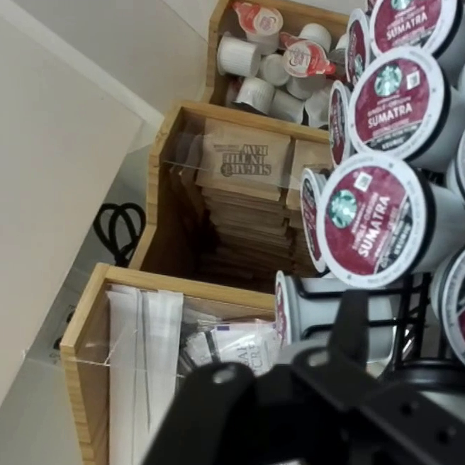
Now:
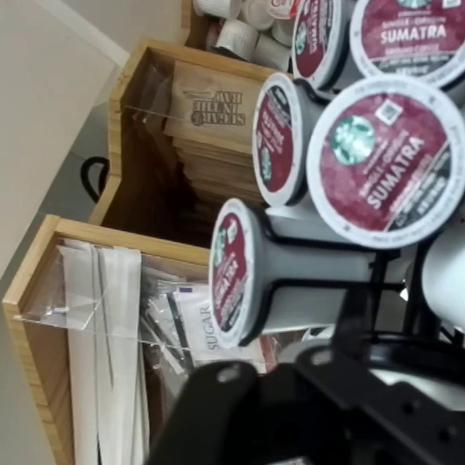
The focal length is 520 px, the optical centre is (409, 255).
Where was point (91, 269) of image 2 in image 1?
[135, 311]
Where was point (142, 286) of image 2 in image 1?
[182, 325]
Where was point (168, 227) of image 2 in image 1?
[191, 269]
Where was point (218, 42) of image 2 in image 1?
[238, 97]
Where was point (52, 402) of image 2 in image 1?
[94, 440]
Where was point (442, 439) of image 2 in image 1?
on the gripper
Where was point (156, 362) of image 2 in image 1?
hidden
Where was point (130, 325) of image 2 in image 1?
[170, 362]
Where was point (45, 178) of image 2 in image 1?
[81, 228]
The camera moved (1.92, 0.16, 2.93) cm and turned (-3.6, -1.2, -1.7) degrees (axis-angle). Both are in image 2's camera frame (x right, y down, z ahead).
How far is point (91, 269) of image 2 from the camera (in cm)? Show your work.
Same point in image 1: (135, 311)
Lens distortion: small
Without the rotation = (135, 311) rotated by (3.6, 1.2, 1.7) degrees = (149, 270)
Parallax in x = 149 - 91 = 58 px
Pixels from centre = 149 - 409 = -260 px
Depth = (focal length * move right - pixels from centre * move ahead) / parallax = (520 * 1.92 - (-260) * 2.93) / 58 = (998.4 - (-761.8)) / 58 = 1760.2 / 58 = 30.3 cm
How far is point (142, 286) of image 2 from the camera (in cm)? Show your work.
Same point in image 1: (182, 325)
Lens distortion: small
Without the rotation = (182, 325) rotated by (3.6, 1.2, 1.7) degrees = (195, 285)
Parallax in x = 195 - 142 = 53 px
Pixels from centre = 195 - 409 = -214 px
Depth = (focal length * move right - pixels from centre * move ahead) / parallax = (520 * 1.92 - (-214) * 2.93) / 53 = (998.4 - (-627.02)) / 53 = 1625.42 / 53 = 30.7 cm
